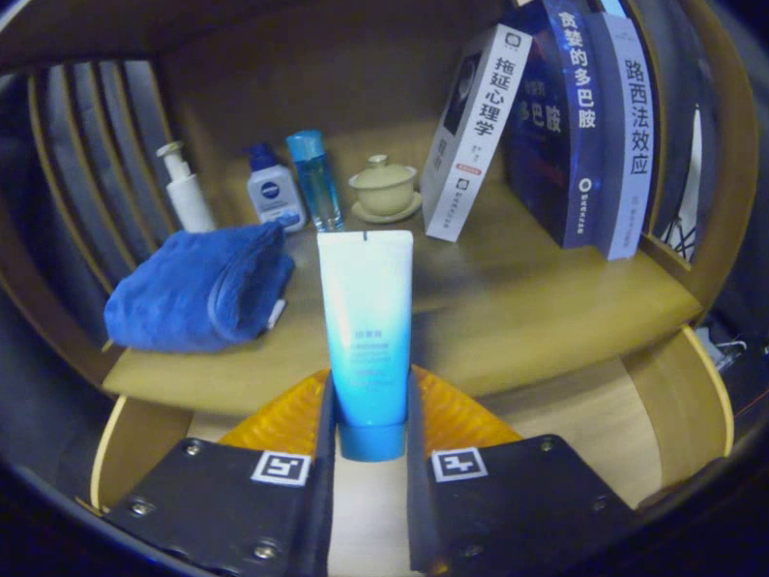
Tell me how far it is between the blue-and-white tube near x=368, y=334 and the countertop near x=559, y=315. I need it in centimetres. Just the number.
15.3
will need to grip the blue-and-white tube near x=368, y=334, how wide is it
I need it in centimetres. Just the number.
3.3
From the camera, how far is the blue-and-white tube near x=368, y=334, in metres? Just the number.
0.121
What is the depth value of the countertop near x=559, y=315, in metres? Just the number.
0.192
